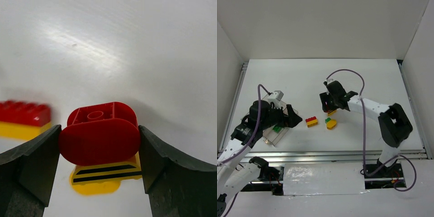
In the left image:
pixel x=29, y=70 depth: 8.5 inches
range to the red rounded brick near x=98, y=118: 5.1 inches
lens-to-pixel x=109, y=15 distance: 7.5 inches
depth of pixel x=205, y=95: 7.7 inches
